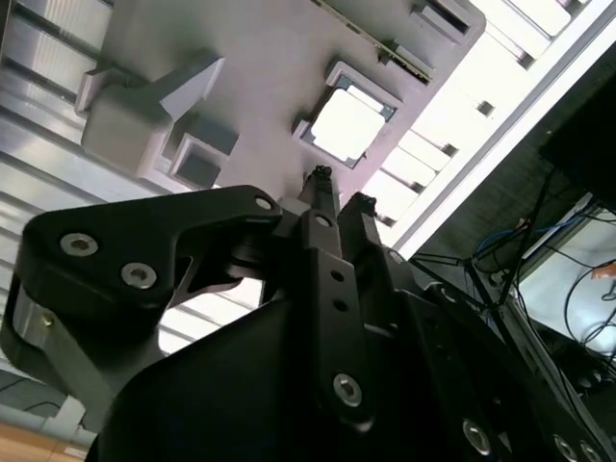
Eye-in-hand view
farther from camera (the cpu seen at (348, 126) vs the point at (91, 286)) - The cpu seen at (348, 126).
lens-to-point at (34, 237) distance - 2.7in.
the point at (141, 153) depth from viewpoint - 6.2in.
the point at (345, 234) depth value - 5.7in.
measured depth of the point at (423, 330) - 3.5in.
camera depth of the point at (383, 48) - 9.3in.
